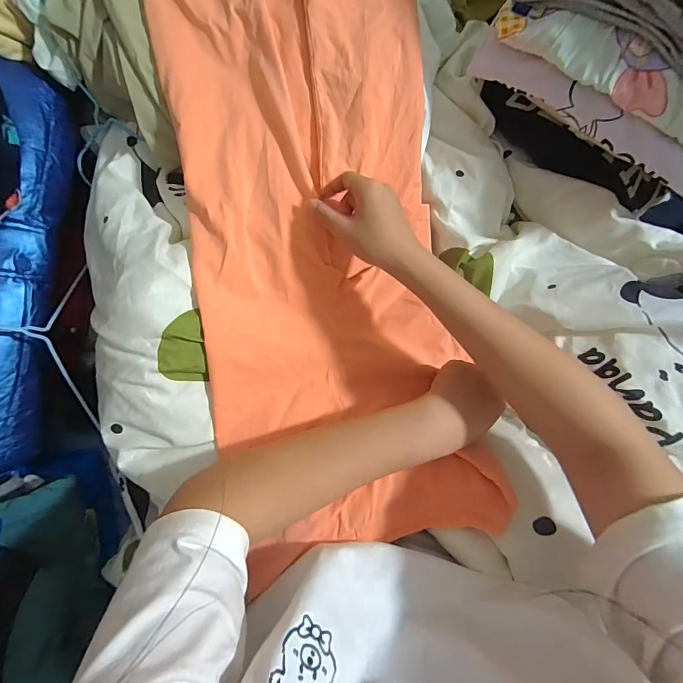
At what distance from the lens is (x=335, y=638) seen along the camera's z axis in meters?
0.268

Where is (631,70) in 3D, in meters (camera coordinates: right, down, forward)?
(0.257, -0.241, 0.307)

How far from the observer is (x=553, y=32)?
12.37 inches

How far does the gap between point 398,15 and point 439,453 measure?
445 mm

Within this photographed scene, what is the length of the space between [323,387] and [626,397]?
0.294 m

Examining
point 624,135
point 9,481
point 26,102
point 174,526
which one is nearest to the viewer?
point 174,526

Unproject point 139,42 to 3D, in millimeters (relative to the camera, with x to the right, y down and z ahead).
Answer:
(-210, -314, 374)

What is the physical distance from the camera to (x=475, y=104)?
434 millimetres

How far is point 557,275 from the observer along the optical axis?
1.386ft

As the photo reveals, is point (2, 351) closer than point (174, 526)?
No

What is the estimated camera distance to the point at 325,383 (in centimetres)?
40.6

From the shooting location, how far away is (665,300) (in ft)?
1.173

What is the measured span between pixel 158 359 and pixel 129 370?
0.029 m

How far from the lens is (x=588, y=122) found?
34.4 cm

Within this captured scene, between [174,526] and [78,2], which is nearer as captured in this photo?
[174,526]

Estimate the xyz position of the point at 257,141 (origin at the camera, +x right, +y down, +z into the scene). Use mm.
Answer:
(-90, -219, 395)

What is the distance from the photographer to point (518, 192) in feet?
1.533

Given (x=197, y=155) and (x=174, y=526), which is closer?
(x=174, y=526)

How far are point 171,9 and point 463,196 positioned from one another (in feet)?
1.225

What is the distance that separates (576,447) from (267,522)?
237mm

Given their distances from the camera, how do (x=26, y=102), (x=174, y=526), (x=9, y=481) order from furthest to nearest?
(x=9, y=481)
(x=26, y=102)
(x=174, y=526)

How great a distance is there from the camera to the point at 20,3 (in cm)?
38.3

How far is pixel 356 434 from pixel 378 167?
0.292m
